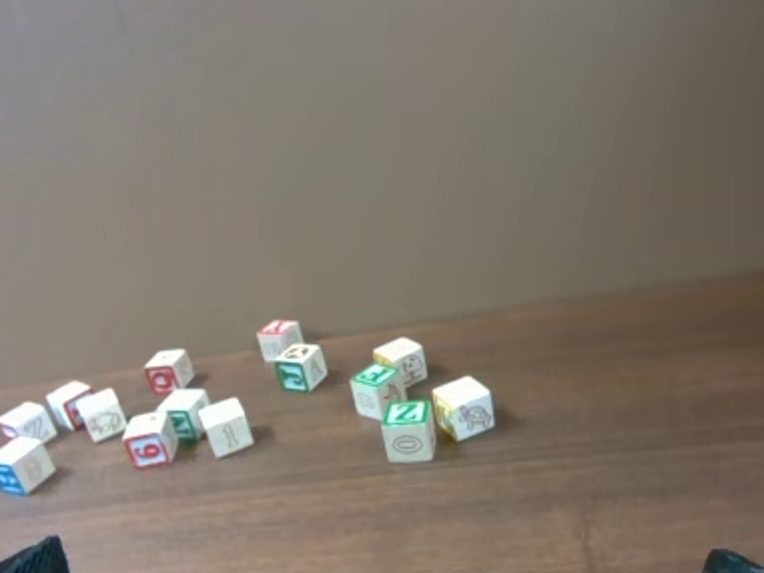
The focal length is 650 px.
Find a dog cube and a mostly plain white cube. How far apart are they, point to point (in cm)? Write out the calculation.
Dog cube: at (21, 465), depth: about 48.3 cm
Mostly plain white cube: at (225, 423), depth: about 47.7 cm
Offset in the image plane: about 15.8 cm
Depth offset = 48.3 - 47.7 = 0.6 cm
Distance = sqrt(offset in the image plane^2 + depth offset^2) = sqrt(15.8^2 + 0.6^2) = 15.8 cm
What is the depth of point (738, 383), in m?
0.443
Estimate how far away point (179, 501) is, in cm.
44.3
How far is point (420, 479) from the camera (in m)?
0.416
